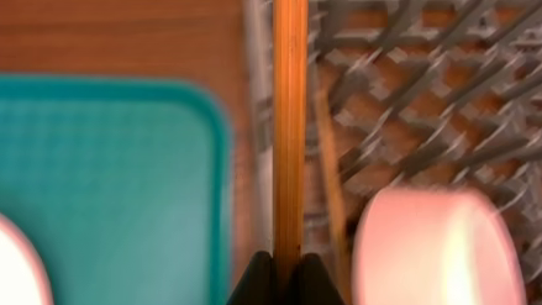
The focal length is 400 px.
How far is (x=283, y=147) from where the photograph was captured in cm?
7.8

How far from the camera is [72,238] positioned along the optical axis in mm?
287

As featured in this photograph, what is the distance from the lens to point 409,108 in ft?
1.036

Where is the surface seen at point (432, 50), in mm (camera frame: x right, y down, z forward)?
(137, -87, 329)

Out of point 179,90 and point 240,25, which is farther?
point 240,25

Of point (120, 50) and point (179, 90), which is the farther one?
point (120, 50)

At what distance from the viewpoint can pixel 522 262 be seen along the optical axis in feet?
0.950

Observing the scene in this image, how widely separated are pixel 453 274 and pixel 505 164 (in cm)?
17.0

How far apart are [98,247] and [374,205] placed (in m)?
0.193

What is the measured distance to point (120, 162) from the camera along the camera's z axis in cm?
30.2

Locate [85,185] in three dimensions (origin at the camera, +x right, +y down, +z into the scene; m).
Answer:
(-0.134, 0.024, 0.296)

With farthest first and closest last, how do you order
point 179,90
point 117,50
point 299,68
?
1. point 117,50
2. point 179,90
3. point 299,68

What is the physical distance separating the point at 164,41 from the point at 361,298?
25.1 centimetres

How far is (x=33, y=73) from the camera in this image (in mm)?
316

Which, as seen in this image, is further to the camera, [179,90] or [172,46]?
[172,46]

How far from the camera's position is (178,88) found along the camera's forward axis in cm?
30.3

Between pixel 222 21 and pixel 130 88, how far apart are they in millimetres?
97

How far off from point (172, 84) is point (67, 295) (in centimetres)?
16.1

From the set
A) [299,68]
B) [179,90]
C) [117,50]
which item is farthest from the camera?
[117,50]

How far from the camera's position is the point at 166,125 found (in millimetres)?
310

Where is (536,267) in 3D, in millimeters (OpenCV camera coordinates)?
(191, 83, 284)

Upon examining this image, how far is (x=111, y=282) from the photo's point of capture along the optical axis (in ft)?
0.924

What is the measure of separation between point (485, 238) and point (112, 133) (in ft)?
0.849
